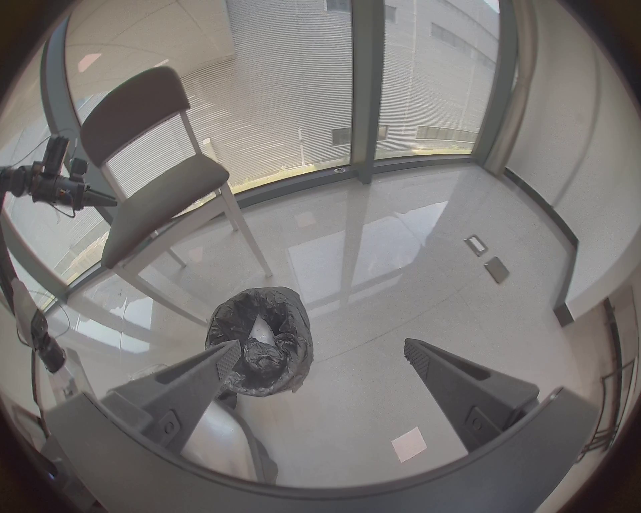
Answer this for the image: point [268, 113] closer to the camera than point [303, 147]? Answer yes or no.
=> Yes.
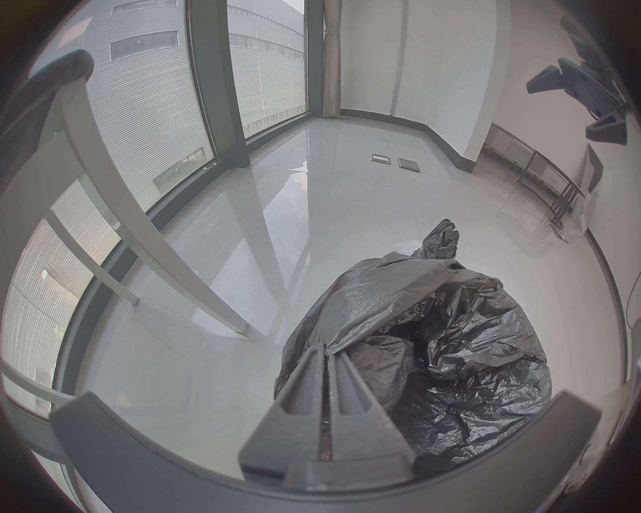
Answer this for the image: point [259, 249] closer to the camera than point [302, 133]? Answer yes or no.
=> Yes.
